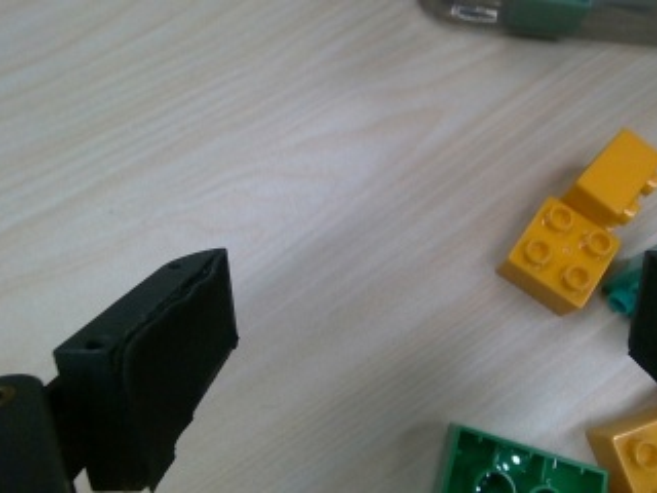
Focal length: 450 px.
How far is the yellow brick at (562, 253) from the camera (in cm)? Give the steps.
Real size ≈ 3.5 cm
Edges: (534, 297), (586, 219)
Size in pixels = √((586 - 534)² + (297 - 219)²) = 94 px
Depth = focal length × real size / size in pixels = 450 × 3.5 / 94 = 16.8 cm
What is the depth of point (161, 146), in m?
0.196
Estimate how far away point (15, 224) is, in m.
0.184
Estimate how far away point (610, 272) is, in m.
0.180
